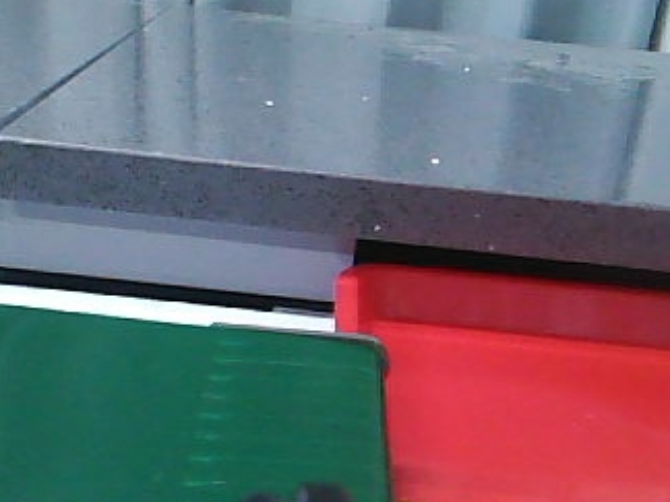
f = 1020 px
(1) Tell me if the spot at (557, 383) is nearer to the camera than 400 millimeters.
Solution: No
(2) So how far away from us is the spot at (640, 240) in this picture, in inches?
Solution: 23.5 inches
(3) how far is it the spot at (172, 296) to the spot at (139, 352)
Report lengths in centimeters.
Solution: 22.0 centimeters
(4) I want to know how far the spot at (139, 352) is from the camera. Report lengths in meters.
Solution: 0.416 meters
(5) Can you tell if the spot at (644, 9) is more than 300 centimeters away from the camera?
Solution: No
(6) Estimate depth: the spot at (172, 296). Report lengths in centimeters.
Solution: 63.4 centimeters
